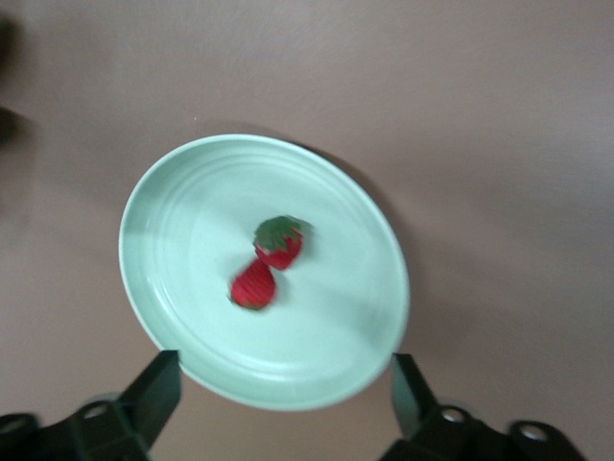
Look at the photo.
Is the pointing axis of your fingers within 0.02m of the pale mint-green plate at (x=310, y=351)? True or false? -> False
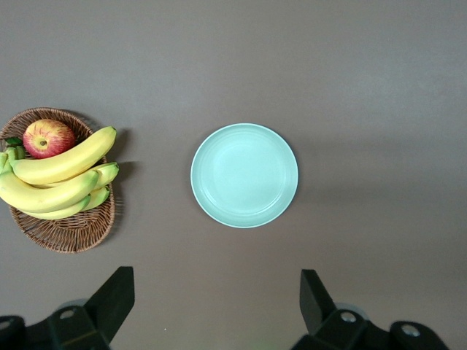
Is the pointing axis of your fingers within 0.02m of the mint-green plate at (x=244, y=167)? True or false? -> False
